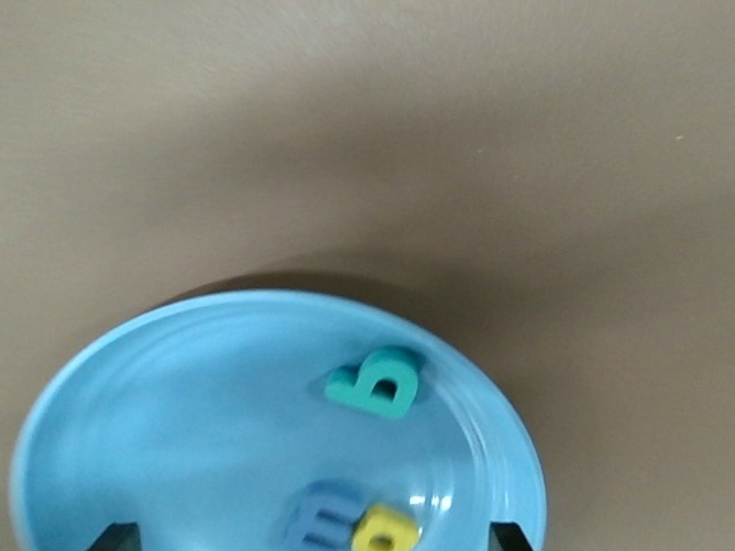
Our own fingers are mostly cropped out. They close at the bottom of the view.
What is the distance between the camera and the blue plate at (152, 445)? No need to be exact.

23 cm.

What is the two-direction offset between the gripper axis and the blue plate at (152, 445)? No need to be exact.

Left: 7 cm, up: 1 cm.

